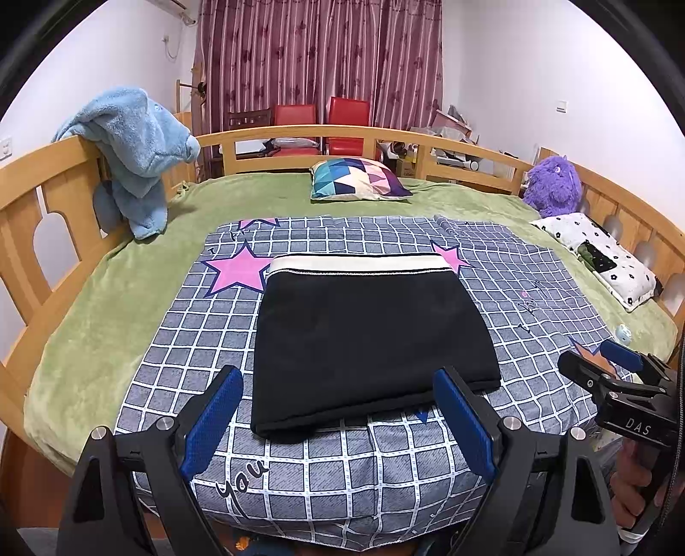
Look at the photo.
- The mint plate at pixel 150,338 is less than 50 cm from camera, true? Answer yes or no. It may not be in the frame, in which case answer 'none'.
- none
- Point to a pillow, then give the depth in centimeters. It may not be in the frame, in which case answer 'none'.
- 360,180, 89 cm
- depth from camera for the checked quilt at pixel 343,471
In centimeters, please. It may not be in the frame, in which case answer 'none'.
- 24 cm
